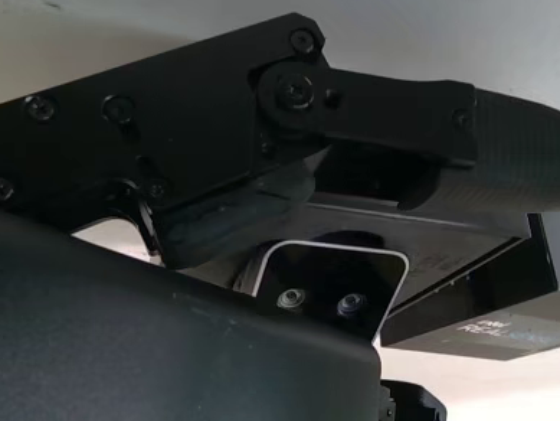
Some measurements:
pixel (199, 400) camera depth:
0.073 metres
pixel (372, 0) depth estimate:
0.125 metres
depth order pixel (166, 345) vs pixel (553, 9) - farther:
pixel (553, 9)
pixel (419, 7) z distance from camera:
0.126 metres
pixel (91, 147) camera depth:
0.081 metres
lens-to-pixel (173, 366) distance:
0.071 metres
